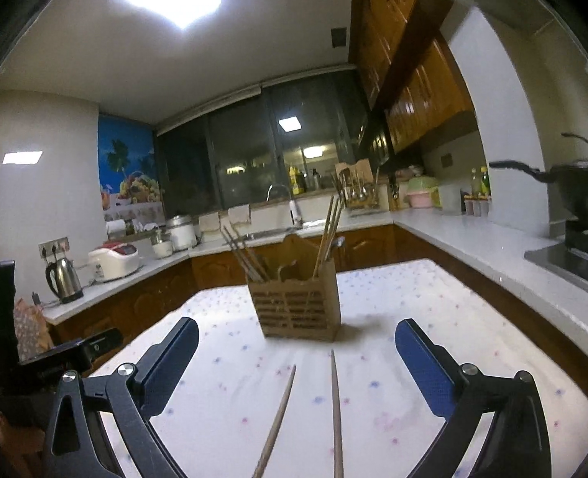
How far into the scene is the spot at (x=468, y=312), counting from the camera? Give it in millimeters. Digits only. 317
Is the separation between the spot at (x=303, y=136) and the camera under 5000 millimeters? yes
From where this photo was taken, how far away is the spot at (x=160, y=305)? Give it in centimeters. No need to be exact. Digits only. 124
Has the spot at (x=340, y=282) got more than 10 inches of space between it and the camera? yes
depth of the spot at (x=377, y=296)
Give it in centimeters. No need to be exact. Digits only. 50
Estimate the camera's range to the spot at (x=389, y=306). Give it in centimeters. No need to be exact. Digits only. 44
